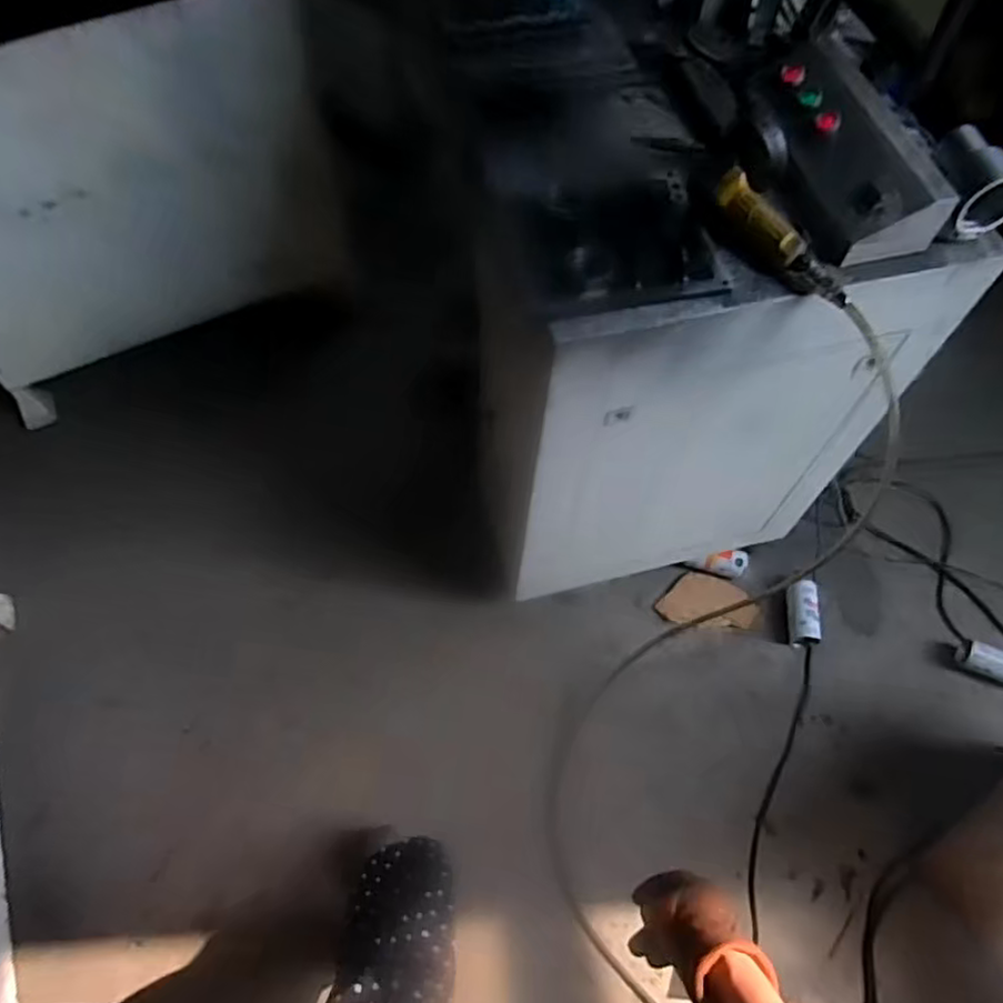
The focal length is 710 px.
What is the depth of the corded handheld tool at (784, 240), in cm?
81.6
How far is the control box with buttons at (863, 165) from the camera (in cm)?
87.7
